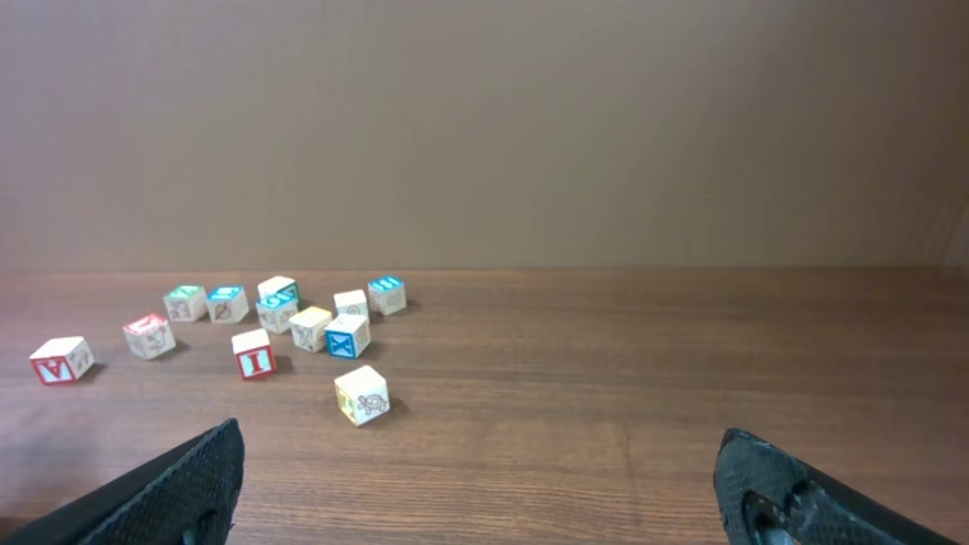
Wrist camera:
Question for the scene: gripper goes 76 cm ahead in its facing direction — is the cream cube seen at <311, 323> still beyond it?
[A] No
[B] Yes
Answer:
[A] No
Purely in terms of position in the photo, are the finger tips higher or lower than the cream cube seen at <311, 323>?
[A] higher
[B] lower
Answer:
[B] lower
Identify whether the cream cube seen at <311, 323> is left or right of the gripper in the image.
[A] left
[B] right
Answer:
[A] left
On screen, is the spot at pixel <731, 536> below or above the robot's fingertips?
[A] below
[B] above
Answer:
[A] below
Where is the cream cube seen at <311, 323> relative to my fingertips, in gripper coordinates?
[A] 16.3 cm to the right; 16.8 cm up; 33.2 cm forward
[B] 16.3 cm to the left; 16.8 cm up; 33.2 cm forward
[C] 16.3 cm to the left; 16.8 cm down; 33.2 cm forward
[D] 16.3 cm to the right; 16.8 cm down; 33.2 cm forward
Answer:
[C] 16.3 cm to the left; 16.8 cm down; 33.2 cm forward
